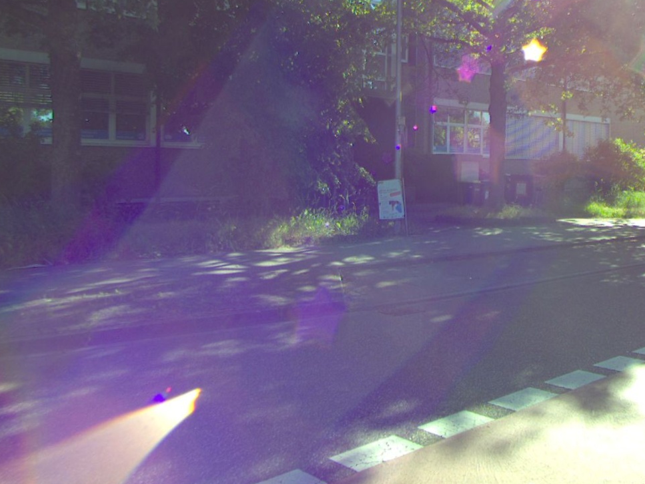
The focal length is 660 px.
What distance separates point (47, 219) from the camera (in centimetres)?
1084

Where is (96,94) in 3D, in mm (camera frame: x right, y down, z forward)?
(-6569, -4144, 19372)

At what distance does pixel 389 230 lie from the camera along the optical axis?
14.6m

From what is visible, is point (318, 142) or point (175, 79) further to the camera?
point (175, 79)

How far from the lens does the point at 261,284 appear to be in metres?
8.48

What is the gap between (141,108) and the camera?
20.1 metres

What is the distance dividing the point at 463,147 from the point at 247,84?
55.4 feet

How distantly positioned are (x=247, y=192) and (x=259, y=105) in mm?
1920

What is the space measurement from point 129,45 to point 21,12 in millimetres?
6620

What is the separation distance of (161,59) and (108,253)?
7.86 m

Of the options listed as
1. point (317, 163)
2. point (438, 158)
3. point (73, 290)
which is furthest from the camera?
point (438, 158)

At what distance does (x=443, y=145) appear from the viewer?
28781mm

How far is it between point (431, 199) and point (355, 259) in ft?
42.8

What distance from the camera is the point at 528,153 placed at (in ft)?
107

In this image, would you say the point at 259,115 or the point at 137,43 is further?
the point at 137,43

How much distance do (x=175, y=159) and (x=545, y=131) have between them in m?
20.5

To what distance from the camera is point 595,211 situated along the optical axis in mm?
21884

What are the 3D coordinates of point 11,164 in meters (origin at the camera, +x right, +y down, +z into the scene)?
(-5.77, -1.40, 12.58)

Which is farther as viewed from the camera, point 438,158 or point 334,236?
point 438,158

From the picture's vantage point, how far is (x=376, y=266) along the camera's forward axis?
1071 centimetres

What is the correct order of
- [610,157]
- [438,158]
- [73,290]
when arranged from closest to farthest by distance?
[73,290]
[438,158]
[610,157]

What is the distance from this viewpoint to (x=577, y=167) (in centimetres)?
2974

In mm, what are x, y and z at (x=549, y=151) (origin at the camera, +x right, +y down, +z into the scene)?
(11811, -4523, 33608)
